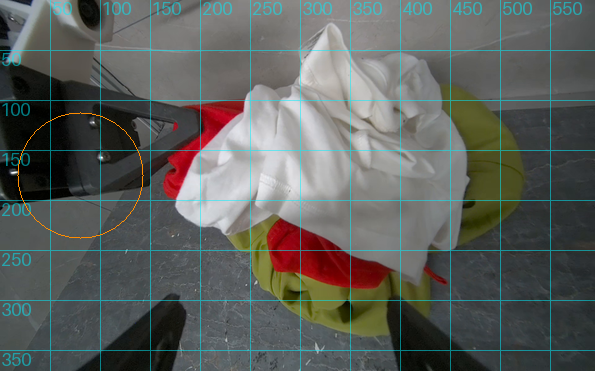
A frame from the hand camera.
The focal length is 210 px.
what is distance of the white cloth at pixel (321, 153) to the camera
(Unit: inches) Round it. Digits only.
5
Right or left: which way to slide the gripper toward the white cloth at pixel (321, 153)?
right
